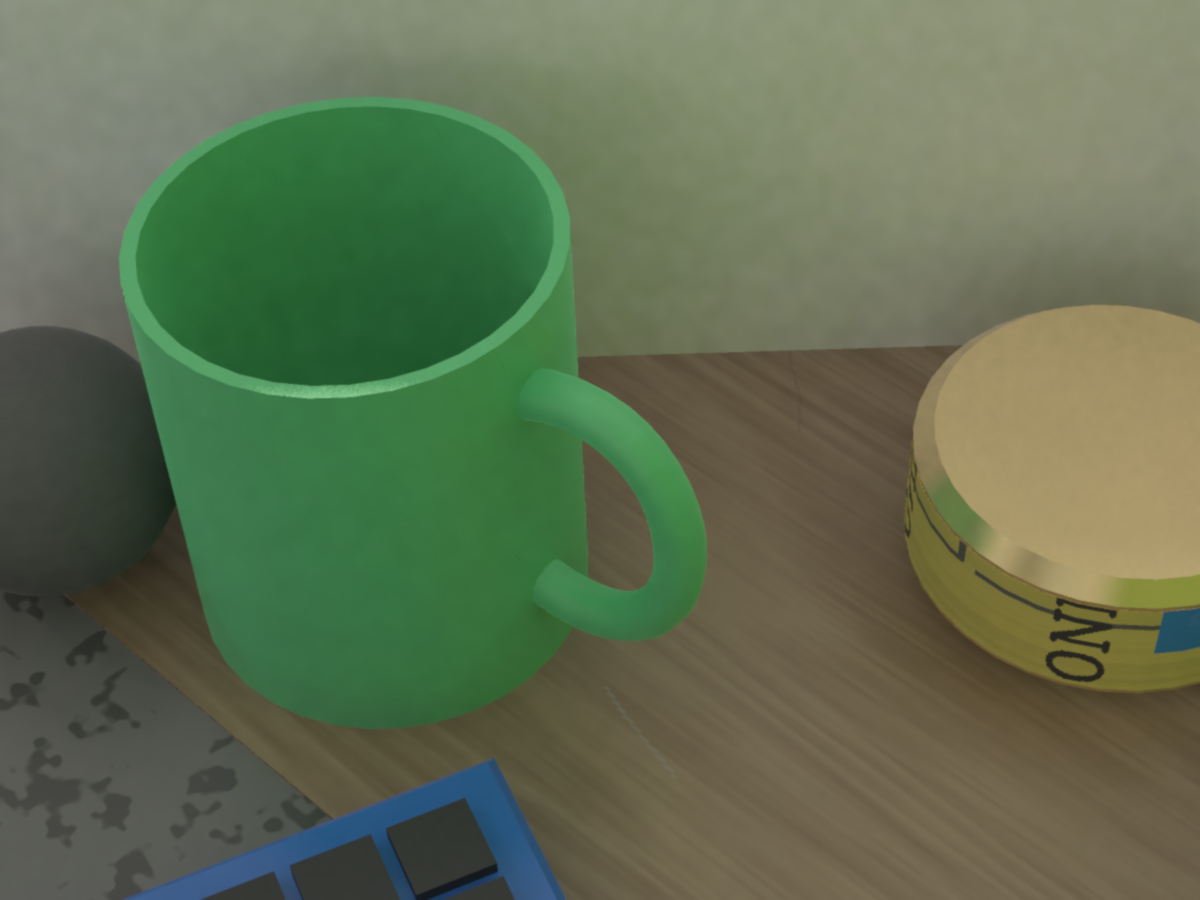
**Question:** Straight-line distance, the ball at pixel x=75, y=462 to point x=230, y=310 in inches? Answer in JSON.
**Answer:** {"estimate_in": 1.8}

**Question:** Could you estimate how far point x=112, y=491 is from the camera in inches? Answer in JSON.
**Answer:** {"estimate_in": 17.7}

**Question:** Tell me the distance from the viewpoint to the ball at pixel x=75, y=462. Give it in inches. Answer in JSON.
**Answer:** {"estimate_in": 17.6}

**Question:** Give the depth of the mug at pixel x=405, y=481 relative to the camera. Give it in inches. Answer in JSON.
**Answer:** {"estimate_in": 15.9}

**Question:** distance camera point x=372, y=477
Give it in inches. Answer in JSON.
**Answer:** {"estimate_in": 15.8}

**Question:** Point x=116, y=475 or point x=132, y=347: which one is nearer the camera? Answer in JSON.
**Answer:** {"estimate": "point x=116, y=475"}

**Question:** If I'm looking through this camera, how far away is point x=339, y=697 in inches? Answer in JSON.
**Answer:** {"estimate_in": 17.7}

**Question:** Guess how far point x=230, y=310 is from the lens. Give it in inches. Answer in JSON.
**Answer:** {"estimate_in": 18.2}

